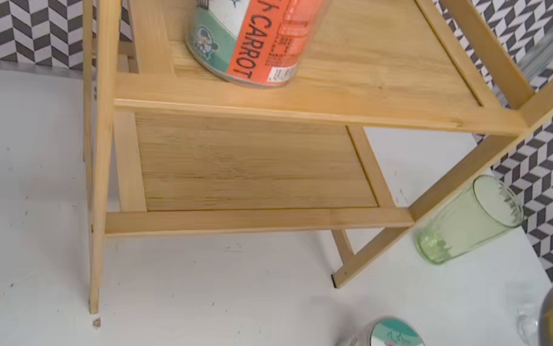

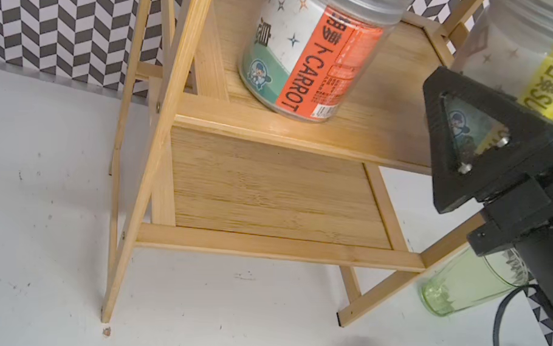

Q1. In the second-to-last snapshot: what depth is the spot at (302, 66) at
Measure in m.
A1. 0.303

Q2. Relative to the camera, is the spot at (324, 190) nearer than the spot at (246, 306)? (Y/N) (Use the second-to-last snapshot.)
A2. Y

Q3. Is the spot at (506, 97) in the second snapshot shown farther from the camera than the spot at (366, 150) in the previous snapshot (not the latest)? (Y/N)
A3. N

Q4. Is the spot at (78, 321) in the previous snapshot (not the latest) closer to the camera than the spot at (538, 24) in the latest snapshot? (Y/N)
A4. N

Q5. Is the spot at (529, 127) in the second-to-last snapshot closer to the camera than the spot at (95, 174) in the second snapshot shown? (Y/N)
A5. Y

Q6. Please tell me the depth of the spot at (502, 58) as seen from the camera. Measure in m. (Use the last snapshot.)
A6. 0.284

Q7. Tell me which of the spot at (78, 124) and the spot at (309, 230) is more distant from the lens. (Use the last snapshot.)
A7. spot at (78, 124)

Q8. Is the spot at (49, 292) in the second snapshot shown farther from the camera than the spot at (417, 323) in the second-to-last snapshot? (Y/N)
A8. N

